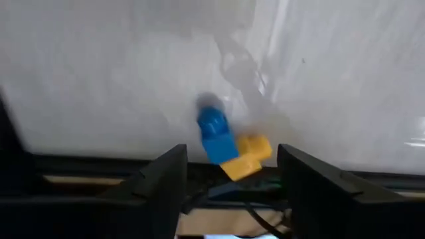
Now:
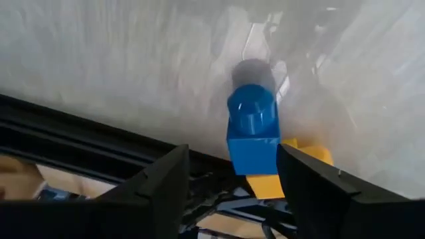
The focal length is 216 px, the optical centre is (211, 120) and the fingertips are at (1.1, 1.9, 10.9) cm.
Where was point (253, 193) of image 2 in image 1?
[229, 177]
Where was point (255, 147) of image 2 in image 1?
[221, 143]
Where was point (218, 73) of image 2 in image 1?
[187, 104]
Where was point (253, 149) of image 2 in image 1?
[220, 145]
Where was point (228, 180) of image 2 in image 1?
[212, 174]
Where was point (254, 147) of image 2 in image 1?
[220, 143]
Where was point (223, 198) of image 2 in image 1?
[212, 186]
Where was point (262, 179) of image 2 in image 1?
[232, 165]
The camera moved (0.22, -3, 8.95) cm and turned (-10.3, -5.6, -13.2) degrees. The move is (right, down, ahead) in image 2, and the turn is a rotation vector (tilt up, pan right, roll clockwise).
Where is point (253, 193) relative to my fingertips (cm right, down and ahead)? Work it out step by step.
In image 1: (229, 177)
Lens distortion: small
Corrected for the turn = (229, 177) rotated by (10.3, 5.6, 13.2) degrees = (241, 143)
Disparity in y = 143 - 193 = -50 px
Pixels from centre = 143 - 120 = 23 px
Depth = (focal length · move down - pixels from centre · move ahead) / disparity = (216 · (-3) - 23 · 8.95) / (-50) = (-648 - 205.85) / (-50) = -853.85 / (-50) = 17.1 cm
Right of the camera = (x - centre x) · depth / focal length = (253 - 211) · 17.1 / 216 = 3.3 cm
Down from the camera = (y - centre y) · depth / focal length = (193 - 120) · 17.1 / 216 = 5.8 cm
From the fingertips = (right, down, depth) - fingertips = (3.3, 5.8, 17.1) - (1.1, 1.9, 10.9) = (2.2, 3.9, 6.2) cm
Would the fingertips close on that exact spot? no
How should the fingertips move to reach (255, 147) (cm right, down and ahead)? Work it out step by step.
In image 1: (221, 143)
Lens distortion: small
Corrected for the turn = (221, 143) rotated by (10.3, 5.6, 13.2) degrees = (241, 109)
Disparity in y = 109 - 147 = -38 px
Pixels from centre = 109 - 120 = -11 px
Depth = (focal length · move down - pixels from centre · move ahead) / disparity = (216 · (-3) - (-11) · 8.95) / (-38) = (-648 - (-98.45)) / (-38) = -549.55 / (-38) = 14.5 cm
Right of the camera = (x - centre x) · depth / focal length = (255 - 211) · 14.5 / 216 = 3.0 cm
Down from the camera = (y - centre y) · depth / focal length = (147 - 120) · 14.5 / 216 = 1.8 cm
From the fingertips = (right, down, depth) - fingertips = (3.0, 1.8, 14.5) - (1.1, 1.9, 10.9) = (1.9, -0.1, 3.6) cm
Would the fingertips close on that exact spot? no
